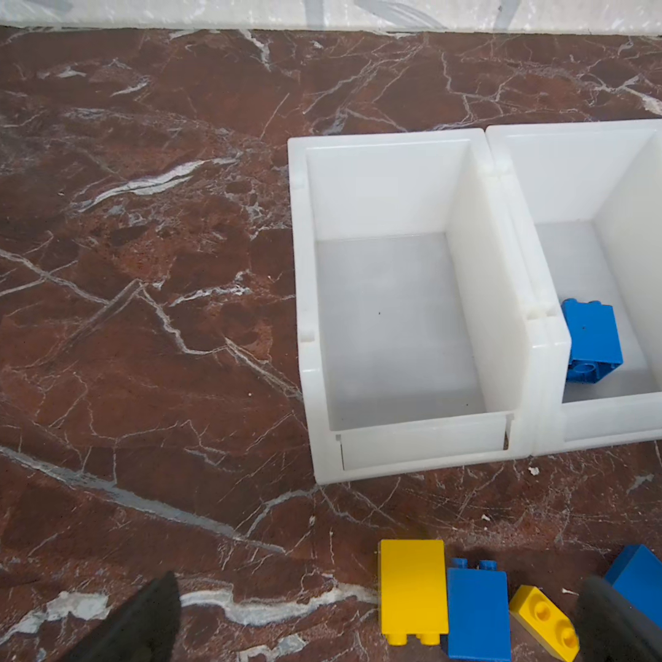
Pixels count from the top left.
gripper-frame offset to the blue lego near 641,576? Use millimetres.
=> Right by 143 millimetres, then down by 106 millimetres, then forward by 87 millimetres.
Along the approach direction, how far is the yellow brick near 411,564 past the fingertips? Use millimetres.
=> 78 millimetres.
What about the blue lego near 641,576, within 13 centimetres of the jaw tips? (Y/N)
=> N.
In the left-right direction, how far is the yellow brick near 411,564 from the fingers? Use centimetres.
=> Right by 1.9 centimetres.
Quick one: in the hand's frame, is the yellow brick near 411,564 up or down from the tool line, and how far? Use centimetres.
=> Down by 8.5 centimetres.
